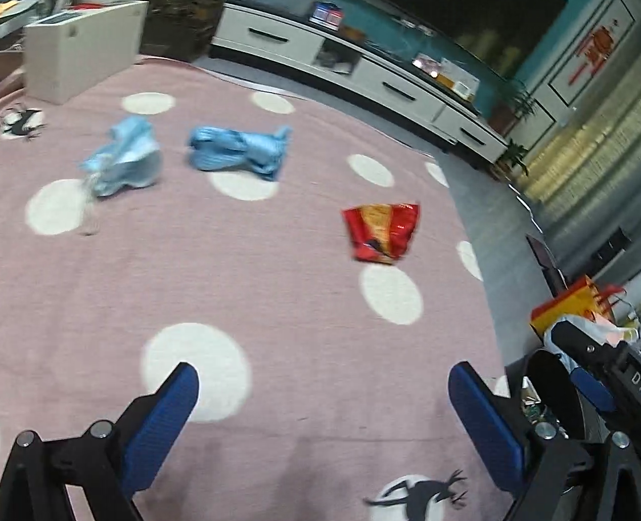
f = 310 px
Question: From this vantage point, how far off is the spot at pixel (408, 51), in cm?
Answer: ~164.1 cm

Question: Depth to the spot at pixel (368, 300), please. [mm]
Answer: ~264 mm

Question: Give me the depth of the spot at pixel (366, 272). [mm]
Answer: ~284 mm

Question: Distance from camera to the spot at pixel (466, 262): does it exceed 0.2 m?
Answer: Yes

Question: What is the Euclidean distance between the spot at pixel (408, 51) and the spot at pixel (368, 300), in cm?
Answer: ~203.5 cm

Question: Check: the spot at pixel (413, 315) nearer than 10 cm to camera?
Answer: No

